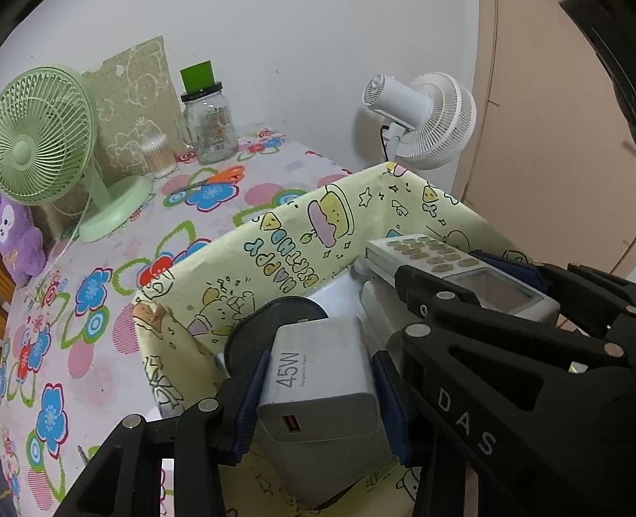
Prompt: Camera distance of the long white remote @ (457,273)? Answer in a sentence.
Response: I'd estimate 0.12 metres.

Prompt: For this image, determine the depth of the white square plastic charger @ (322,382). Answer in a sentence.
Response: Its depth is about 0.09 metres.

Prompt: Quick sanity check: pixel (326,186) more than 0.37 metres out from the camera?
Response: No.

